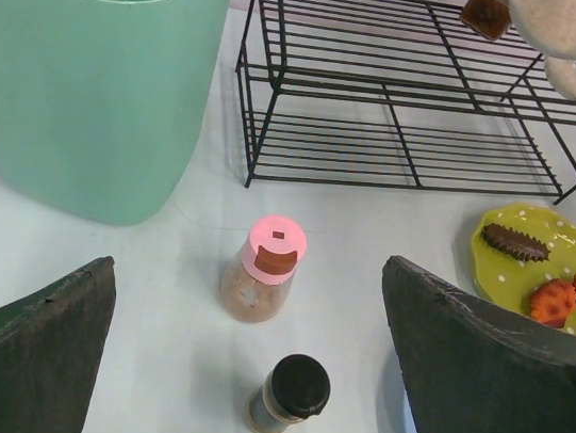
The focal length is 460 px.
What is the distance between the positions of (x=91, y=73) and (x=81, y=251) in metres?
0.206

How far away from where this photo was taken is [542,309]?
49.9 cm

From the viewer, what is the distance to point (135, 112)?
31.2 centimetres

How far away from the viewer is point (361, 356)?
1.452ft

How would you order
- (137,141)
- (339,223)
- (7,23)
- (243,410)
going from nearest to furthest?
(7,23)
(137,141)
(243,410)
(339,223)

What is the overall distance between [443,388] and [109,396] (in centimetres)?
33.3

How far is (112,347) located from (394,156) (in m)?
0.409

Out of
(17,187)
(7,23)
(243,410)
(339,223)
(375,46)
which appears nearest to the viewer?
(7,23)

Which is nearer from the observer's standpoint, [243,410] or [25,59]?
[25,59]

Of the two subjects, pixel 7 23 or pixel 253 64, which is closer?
pixel 7 23

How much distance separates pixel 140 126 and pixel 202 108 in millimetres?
117

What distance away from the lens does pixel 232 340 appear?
1.369ft

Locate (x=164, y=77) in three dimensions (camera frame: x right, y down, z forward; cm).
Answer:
(-8.3, -9.3, 29.9)

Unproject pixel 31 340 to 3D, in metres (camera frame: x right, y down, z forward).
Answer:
(-0.052, 0.025, 0.090)

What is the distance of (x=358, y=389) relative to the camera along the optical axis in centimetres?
42.5

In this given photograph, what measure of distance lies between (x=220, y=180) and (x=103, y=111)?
0.703 ft

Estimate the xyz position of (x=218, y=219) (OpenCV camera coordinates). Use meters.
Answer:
(-0.074, 0.003, 0.483)

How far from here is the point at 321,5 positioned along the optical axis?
2.325 ft

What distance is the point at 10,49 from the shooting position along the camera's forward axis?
268 mm

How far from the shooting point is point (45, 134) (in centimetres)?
33.6

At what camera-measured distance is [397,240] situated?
530 mm

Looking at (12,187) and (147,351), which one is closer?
(147,351)

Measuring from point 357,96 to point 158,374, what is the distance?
1.403 ft
